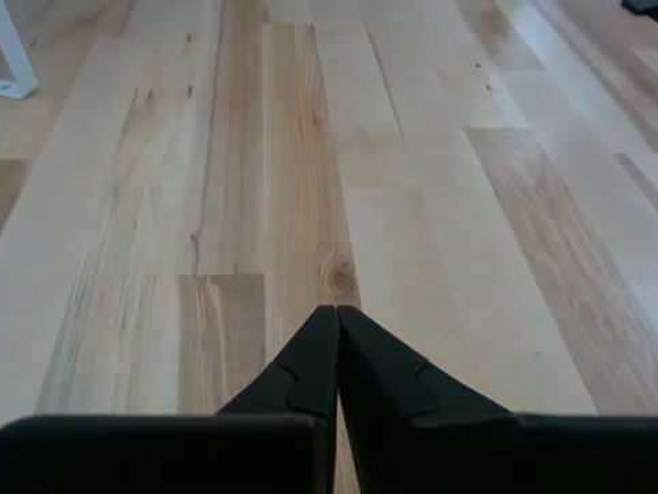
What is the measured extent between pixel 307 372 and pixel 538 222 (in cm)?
22.0

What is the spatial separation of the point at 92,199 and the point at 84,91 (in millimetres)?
106

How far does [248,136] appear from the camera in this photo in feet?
0.908

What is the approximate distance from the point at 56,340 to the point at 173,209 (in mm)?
87

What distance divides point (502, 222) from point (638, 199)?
0.293 feet

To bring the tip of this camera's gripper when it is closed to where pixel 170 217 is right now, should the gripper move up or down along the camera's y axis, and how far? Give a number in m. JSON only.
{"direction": "up", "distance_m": 0.036}

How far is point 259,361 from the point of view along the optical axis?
0.187m

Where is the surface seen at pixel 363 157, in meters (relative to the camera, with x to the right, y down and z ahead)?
(0.021, -0.055, 0.274)

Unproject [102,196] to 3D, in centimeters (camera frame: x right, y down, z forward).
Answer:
(-12.5, -2.8, 23.6)

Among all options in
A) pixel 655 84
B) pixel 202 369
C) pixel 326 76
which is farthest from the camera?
pixel 655 84

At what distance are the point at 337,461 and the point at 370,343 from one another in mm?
106

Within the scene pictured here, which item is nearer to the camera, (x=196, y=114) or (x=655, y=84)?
(x=196, y=114)

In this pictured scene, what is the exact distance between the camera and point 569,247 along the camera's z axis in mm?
245

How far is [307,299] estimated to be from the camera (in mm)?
208

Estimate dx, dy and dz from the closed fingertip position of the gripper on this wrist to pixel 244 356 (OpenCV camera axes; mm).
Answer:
(-39, 27, 82)

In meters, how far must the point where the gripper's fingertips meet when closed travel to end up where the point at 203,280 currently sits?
0.120

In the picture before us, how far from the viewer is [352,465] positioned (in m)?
0.168

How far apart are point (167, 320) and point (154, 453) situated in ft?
0.577

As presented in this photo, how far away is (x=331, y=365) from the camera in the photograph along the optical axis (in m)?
0.074

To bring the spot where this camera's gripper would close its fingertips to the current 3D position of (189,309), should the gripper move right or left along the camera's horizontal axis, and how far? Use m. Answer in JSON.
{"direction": "left", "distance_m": 0.067}

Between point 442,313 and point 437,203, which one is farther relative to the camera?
point 437,203

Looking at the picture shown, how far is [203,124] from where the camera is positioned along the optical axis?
28.0 centimetres

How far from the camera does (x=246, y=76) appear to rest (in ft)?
1.044

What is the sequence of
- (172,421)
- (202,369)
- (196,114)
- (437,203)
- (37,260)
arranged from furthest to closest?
(196,114), (437,203), (37,260), (202,369), (172,421)

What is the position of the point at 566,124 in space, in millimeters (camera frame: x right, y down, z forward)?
(161, -83, 313)

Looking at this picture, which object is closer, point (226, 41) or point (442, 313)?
point (442, 313)

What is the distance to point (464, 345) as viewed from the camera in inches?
8.08
